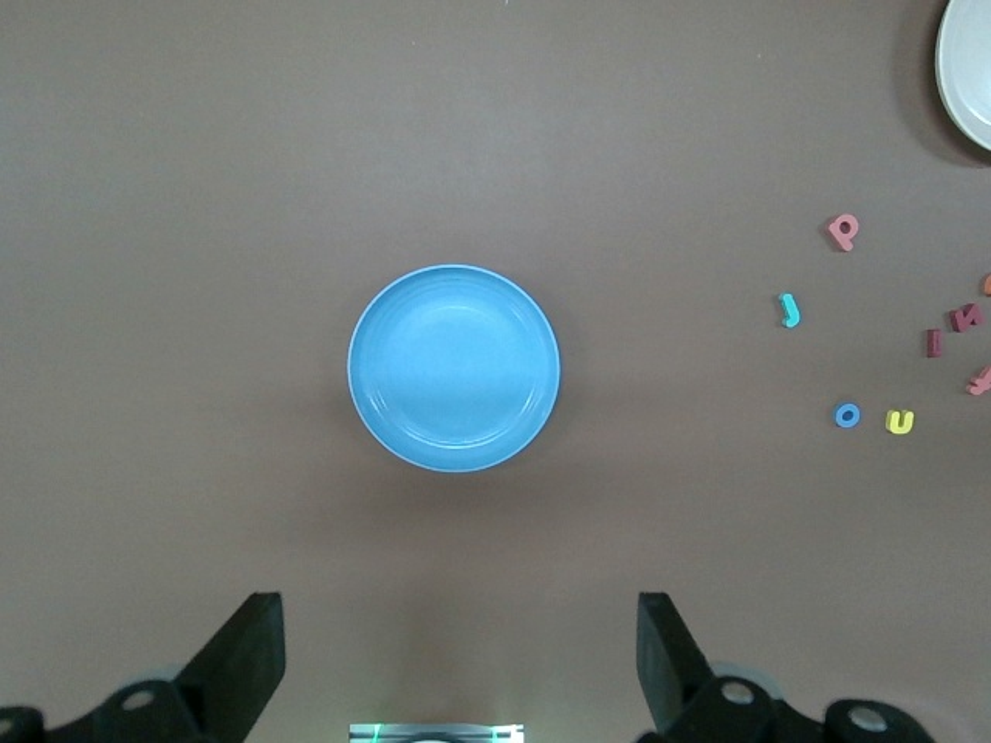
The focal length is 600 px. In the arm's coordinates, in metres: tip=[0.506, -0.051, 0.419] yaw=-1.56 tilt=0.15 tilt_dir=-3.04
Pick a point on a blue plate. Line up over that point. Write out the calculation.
Blue plate: pixel (454, 370)
Where the gripper would land: (483, 339)
Error right in the picture ≈ -0.028 m
Error up in the picture ≈ -0.030 m
Picture right, in the arm's axes = (cos(yaw), sin(yaw)) = (cos(-1.56), sin(-1.56)) = (0.011, -1.000)
Picture up, in the arm's axes = (-sin(yaw), cos(yaw)) = (1.000, 0.011)
Move = error right * picture right + error up * picture up = -0.028 * (0.011, -1.000) + (-0.030) * (1.000, 0.011) = (-0.030, 0.028) m
Goal = tip + move = (0.506, -0.051) + (-0.030, 0.028) = (0.476, -0.023) m
Distance to move = sqrt((-0.030)^2 + 0.028^2) = 0.041 m
Lined up before the move (within 0.02 m)? 0.041 >= 0.02, so no
